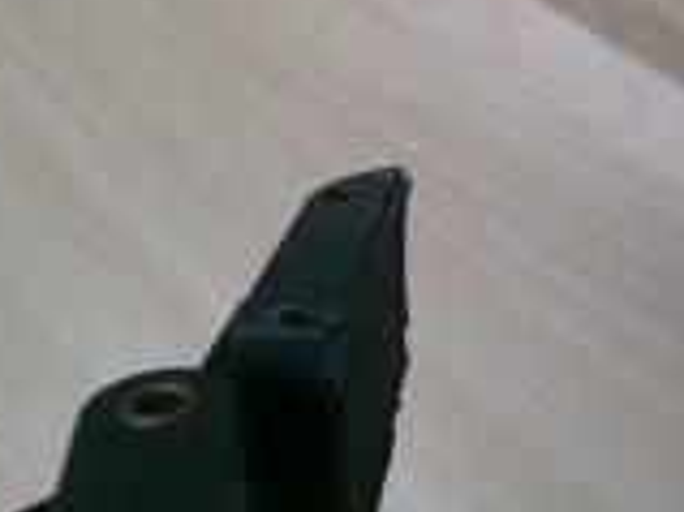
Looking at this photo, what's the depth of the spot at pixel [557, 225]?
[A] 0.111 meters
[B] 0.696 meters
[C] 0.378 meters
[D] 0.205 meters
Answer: D
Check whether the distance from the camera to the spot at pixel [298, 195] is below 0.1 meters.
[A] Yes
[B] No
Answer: B
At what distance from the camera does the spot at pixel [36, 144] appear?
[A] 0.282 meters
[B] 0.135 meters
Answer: A
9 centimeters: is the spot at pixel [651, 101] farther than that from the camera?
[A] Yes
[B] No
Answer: A
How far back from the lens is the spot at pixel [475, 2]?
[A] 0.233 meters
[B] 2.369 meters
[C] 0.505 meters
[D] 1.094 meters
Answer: A
